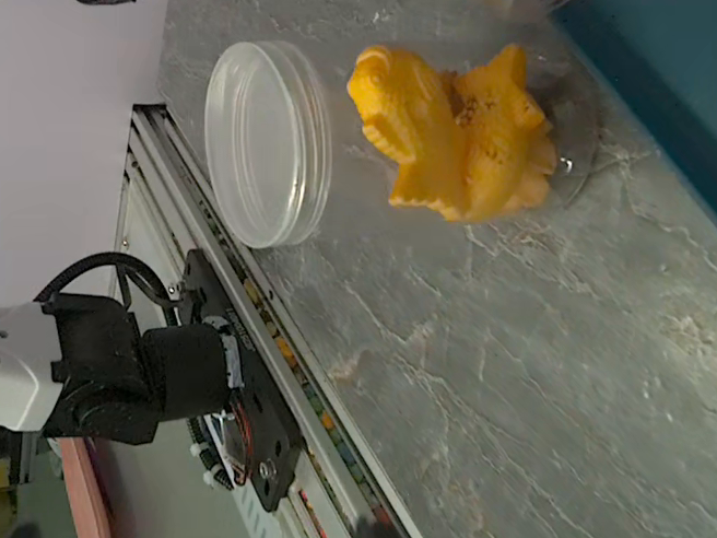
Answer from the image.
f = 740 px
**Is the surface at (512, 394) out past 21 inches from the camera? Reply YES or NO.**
NO

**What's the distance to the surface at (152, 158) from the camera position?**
The range from the camera to the surface at (152, 158) is 27.2 inches.

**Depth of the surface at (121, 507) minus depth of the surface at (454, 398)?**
Subtracting the depth of the surface at (454, 398) from that of the surface at (121, 507) gives 19.9 inches.

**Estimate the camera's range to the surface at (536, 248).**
The camera's distance to the surface at (536, 248) comes out to 12.3 inches.

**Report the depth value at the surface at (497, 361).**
The estimated depth of the surface at (497, 361) from the camera is 13.3 inches.

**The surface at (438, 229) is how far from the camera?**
The range from the camera to the surface at (438, 229) is 14.1 inches.

